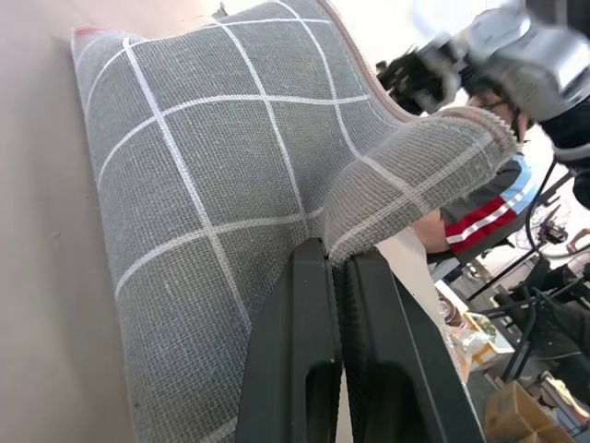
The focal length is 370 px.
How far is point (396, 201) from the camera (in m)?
0.076
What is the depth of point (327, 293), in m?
0.068
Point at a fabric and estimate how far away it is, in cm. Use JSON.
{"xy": [244, 138], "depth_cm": 11.5}
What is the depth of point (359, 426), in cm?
6.5
